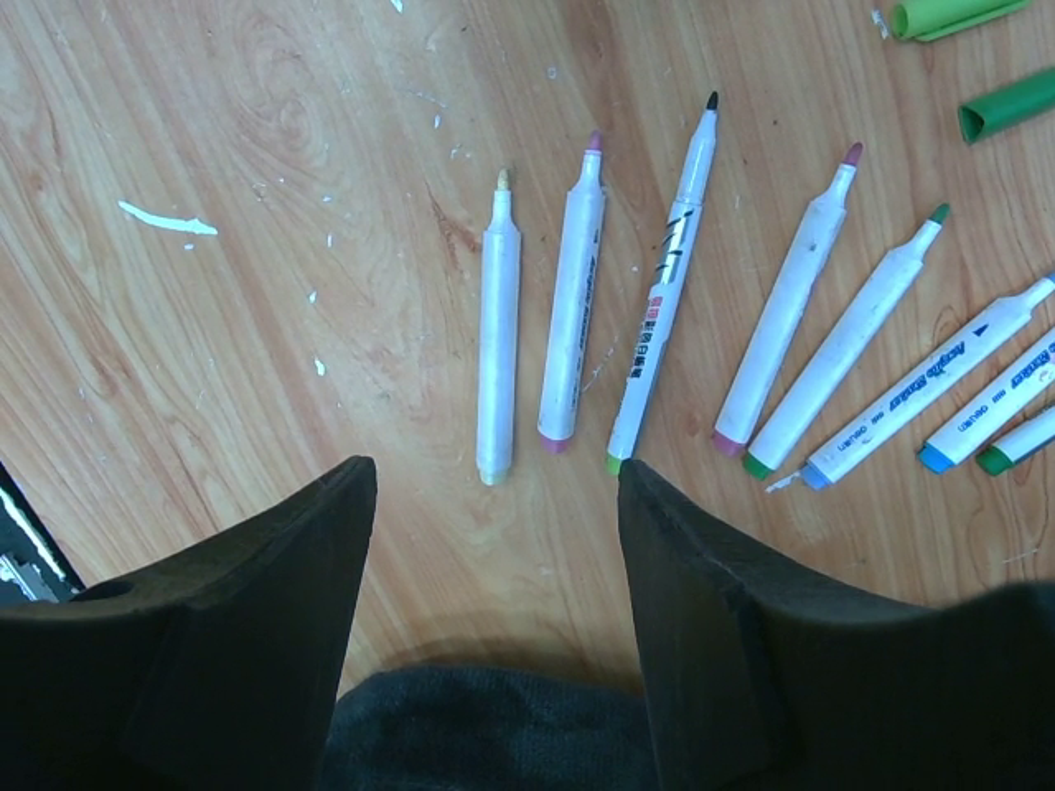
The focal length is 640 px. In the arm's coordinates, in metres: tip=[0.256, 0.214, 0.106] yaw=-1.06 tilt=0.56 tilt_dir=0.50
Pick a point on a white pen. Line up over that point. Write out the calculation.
White pen: at (686, 213)
Going straight down, the gripper lands at: (502, 375)
Gap right in the picture ≈ 0.060 m
Gap up in the picture ≈ 0.057 m
Picture right, in the arm's axes = (cos(yaw), sin(yaw)) = (cos(-1.06), sin(-1.06)) = (0.489, -0.872)
Picture up, in the arm's axes = (-sin(yaw), cos(yaw)) = (0.872, 0.489)
Move = gap right × picture right + gap up × picture up = 0.060 × (0.489, -0.872) + 0.057 × (0.872, 0.489) = (0.079, -0.024) m
New position = tip + move = (0.256, 0.214) + (0.079, -0.024) = (0.335, 0.190) m
Distance to move = √(0.079² + (-0.024)²) = 0.083 m
Lined up to begin with (within 0.02 m)? 0.083 ≥ 0.02, so no
